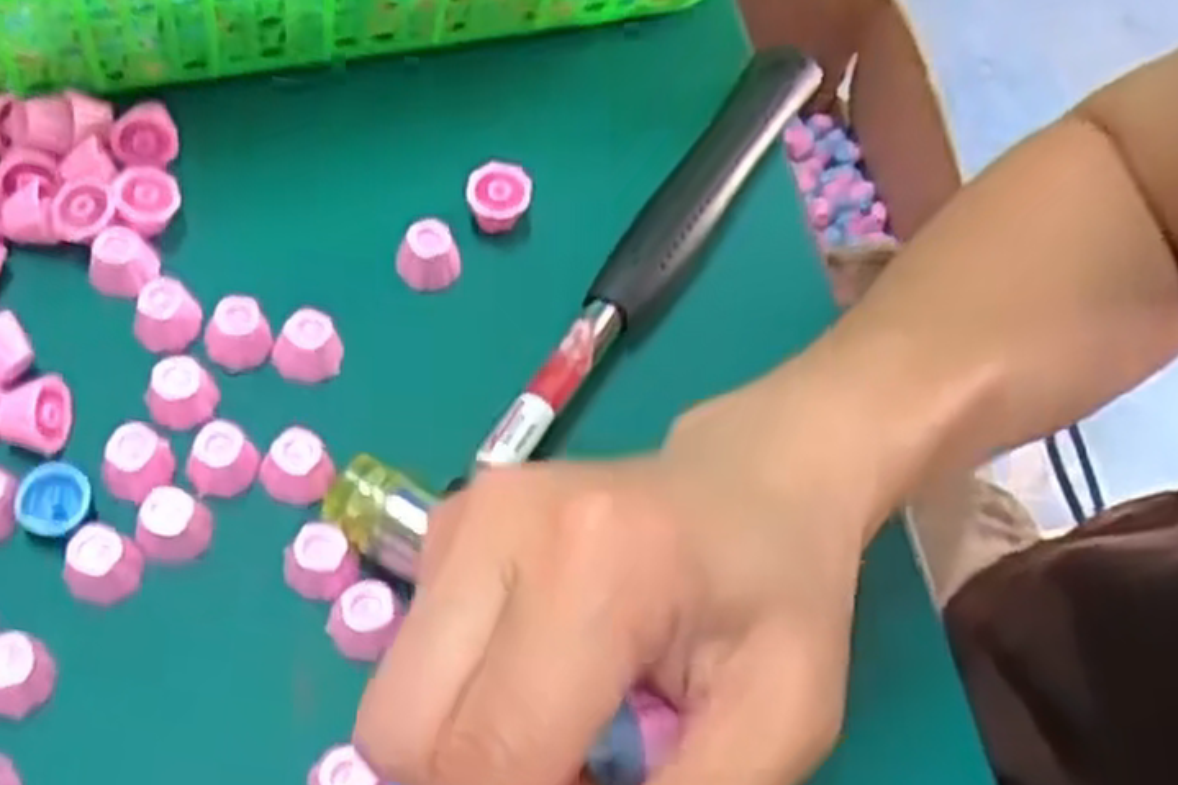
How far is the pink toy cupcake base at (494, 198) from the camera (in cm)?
39.1
